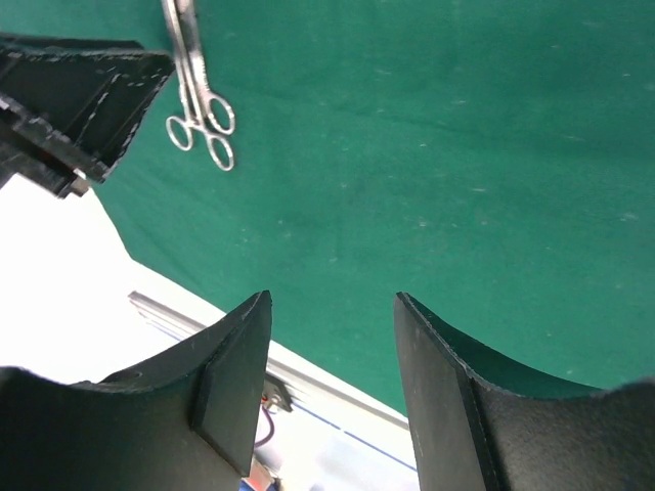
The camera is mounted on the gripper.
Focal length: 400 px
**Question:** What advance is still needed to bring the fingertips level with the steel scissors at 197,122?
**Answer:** 7.0 inches

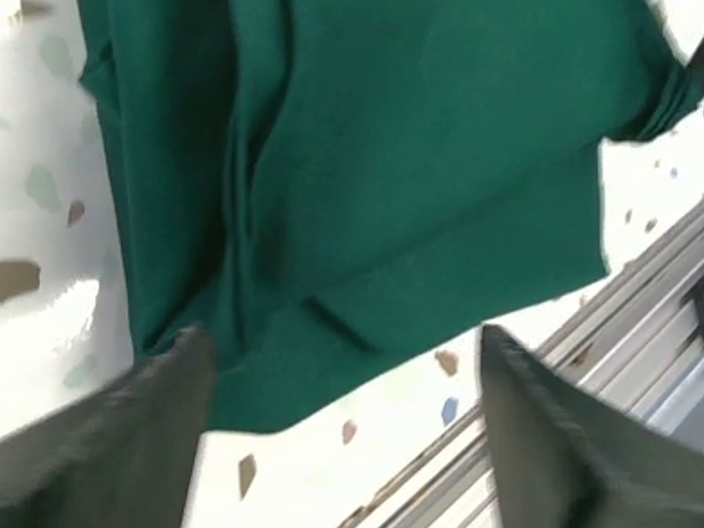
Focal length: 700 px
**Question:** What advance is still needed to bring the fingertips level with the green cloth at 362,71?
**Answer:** 3.9 inches

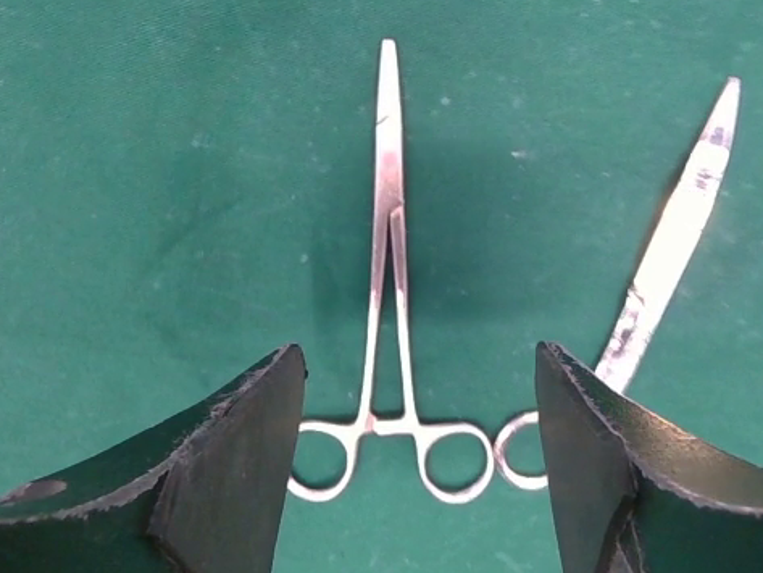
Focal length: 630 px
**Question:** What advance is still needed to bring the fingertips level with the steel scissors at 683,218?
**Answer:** 1.7 inches

